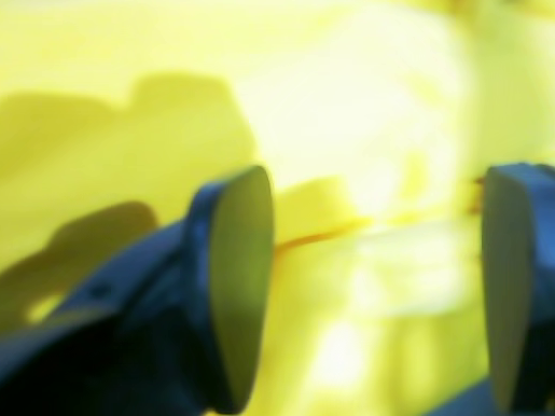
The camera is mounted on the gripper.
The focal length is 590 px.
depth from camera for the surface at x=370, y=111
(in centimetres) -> approx. 23.5 cm
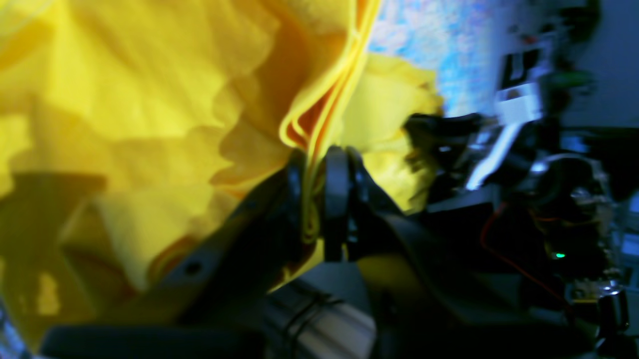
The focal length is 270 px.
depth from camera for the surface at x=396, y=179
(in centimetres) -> approx. 35.0 cm
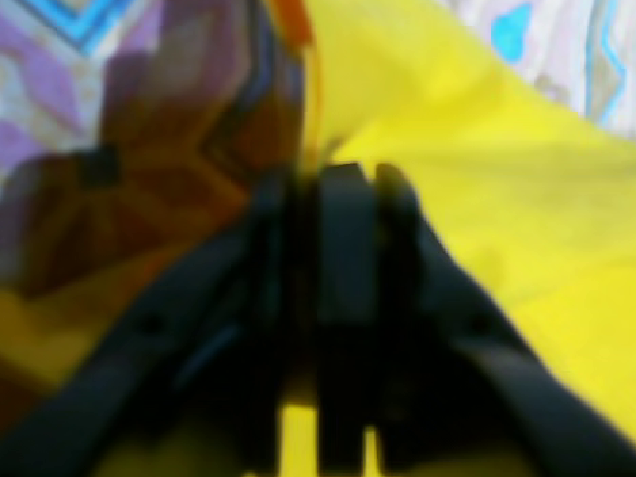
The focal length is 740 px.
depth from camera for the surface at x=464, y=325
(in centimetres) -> approx. 8.6 cm
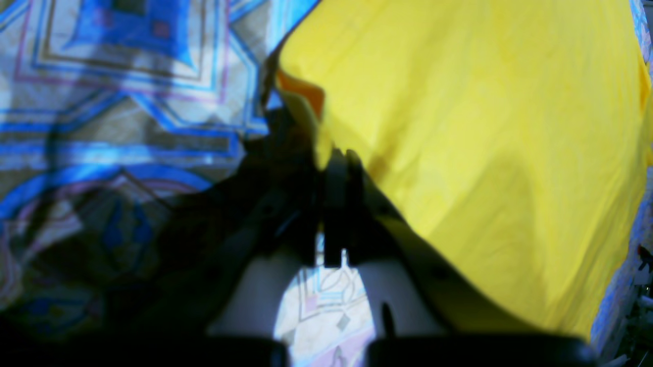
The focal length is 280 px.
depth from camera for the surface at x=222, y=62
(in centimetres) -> approx. 8.6 cm
